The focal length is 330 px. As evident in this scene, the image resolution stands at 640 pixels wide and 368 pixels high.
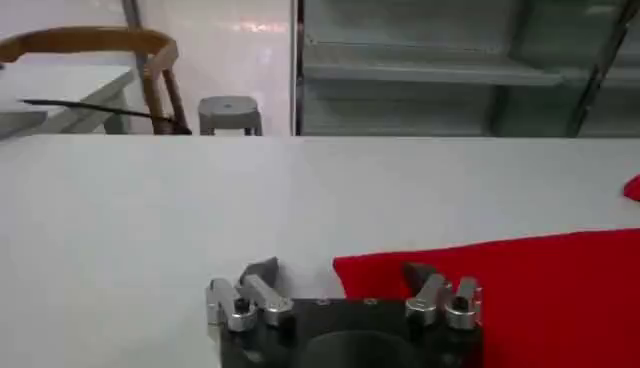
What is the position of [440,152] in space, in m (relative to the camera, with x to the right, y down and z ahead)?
(0.145, -0.043, 0.400)

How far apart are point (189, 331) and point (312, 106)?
1.349 meters

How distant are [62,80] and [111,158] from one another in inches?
14.29

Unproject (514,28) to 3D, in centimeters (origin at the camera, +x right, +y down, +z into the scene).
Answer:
(80.8, -66.7, 136.7)

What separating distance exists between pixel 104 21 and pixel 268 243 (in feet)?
5.532

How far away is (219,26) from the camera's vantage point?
1.481m

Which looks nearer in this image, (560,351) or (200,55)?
(560,351)

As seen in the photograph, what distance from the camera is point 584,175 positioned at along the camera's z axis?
368 millimetres

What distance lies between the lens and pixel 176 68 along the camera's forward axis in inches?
61.57

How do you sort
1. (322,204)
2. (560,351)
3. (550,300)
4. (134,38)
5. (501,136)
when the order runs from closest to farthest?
(560,351)
(550,300)
(322,204)
(134,38)
(501,136)

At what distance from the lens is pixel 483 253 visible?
0.809 feet

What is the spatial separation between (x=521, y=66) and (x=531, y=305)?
4.289ft

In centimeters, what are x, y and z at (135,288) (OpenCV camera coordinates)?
(-11.7, 6.3, 20.6)

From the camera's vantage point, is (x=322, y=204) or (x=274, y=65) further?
(x=274, y=65)

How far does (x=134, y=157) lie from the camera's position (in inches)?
13.73

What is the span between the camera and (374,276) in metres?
0.217

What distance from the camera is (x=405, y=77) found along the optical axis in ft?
3.517

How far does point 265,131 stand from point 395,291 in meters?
1.585

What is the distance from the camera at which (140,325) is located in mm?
184

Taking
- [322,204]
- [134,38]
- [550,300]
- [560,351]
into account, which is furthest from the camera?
[134,38]

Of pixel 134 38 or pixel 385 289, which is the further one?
pixel 134 38

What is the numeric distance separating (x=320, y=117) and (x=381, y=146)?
3.654 ft

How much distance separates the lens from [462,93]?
1477 mm
